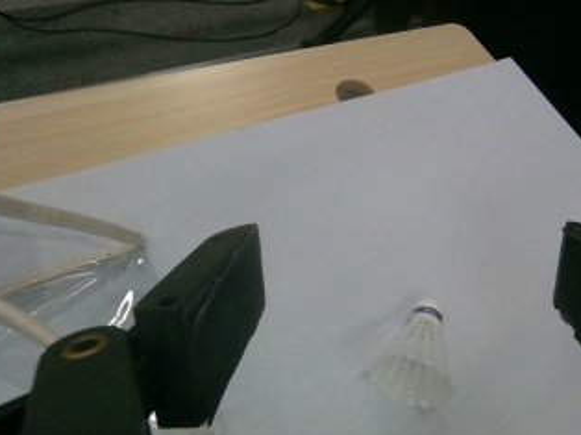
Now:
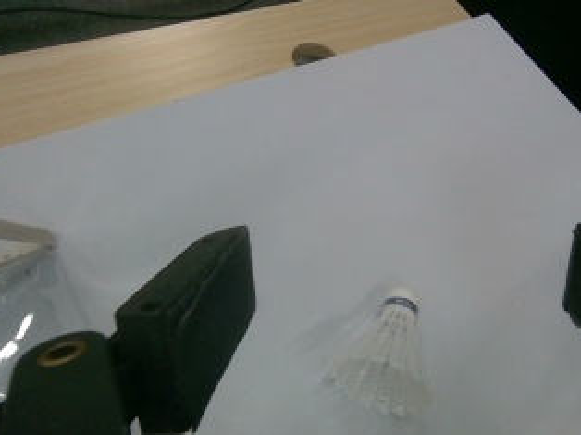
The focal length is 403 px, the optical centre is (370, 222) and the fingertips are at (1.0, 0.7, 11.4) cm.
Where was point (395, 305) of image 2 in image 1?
[423, 314]
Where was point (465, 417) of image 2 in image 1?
[481, 413]
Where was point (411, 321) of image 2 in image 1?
[437, 327]
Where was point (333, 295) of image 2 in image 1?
[370, 302]
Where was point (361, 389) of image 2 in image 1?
[392, 384]
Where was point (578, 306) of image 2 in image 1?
[567, 303]
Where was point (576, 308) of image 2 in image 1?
[565, 305]
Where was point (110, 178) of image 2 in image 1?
[188, 193]
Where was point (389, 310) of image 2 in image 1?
[418, 317]
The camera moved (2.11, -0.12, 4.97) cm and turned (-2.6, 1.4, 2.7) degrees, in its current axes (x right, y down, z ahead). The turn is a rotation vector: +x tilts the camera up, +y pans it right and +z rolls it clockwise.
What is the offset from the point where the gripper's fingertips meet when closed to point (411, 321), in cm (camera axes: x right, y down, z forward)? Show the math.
In image 1: (437, 327)
Lens distortion: small
With the camera's turn undone = (437, 327) rotated by (2.6, -1.4, -2.7) degrees = (431, 304)
Parallax in x = 431 − 411 = 20 px
Pixels from centre = 431 − 370 = 61 px
Depth = (focal length × move right − pixels from centre × move ahead) / parallax = (403 × 2.11 − 61 × 4.97) / 20 = (850.33 − 303.17) / 20 = 547.16 / 20 = 27.4 cm
Right of the camera = (x − centre x) × depth / focal length = (411 − 370) × 27.4 / 403 = 2.8 cm
Down from the camera = (y − centre y) × depth / focal length = (321 − 222) × 27.4 / 403 = 6.7 cm
From the fingertips = (right, down, depth) − fingertips = (2.8, 6.7, 27.4) − (1.0, 0.7, 11.4) = (1.8, 6.0, 16.0) cm
If I closed now, would that point be between the fingertips? no
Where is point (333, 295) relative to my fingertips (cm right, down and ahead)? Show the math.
In image 1: (370, 302)
Lens distortion: small
With the camera's turn undone = (370, 302) rotated by (2.6, -1.4, -2.7) degrees = (364, 283)
Parallax in x = 364 − 333 = 31 px
Pixels from centre = 364 − 370 = -6 px
Depth = (focal length × move right − pixels from centre × move ahead) / parallax = (403 × 2.11 − (-6) × 4.97) / 31 = (850.33 − (-29.82)) / 31 = 880.15 / 31 = 28.4 cm
Right of the camera = (x − centre x) × depth / focal length = (333 − 370) × 28.4 / 403 = -2.6 cm
Down from the camera = (y − centre y) × depth / focal length = (295 − 222) × 28.4 / 403 = 5.1 cm
From the fingertips = (right, down, depth) − fingertips = (-2.6, 5.1, 28.4) − (1.0, 0.7, 11.4) = (-3.6, 4.4, 17.0) cm
If I closed now, would that point be between the fingertips? no
